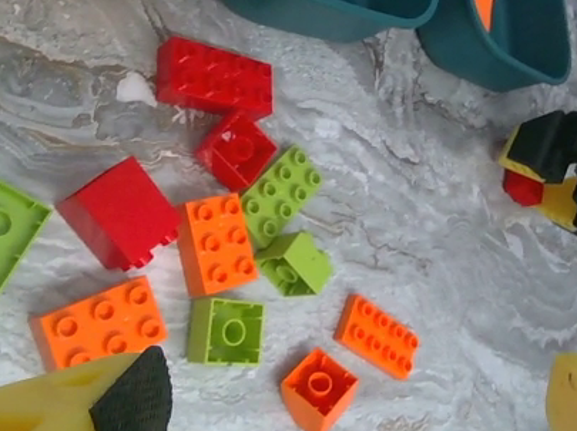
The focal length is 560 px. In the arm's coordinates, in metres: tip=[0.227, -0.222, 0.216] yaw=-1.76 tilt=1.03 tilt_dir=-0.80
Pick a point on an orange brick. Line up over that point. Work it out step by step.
Orange brick: pixel (318, 391)
Spot straight below the gripper: (21, 370)
Gap right in the picture ≈ 0.153 m
Gap up in the picture ≈ -0.011 m
Picture right, in the arm's axes = (cos(yaw), sin(yaw)) = (cos(-1.76), sin(-1.76)) = (-0.188, -0.982)
Picture up, in the arm's axes = (-sin(yaw), cos(yaw)) = (0.982, -0.188)
Move = gap right × picture right + gap up × picture up = 0.153 × (-0.188, -0.982) + (-0.011) × (0.982, -0.188) = (-0.040, -0.148) m
Goal = tip + move = (0.227, -0.222) + (-0.040, -0.148) = (0.187, -0.370) m
Length of the move = √((-0.040)² + (-0.148)²) = 0.153 m
Lined up already (within 0.02 m)? 0.153 ≥ 0.02, so no
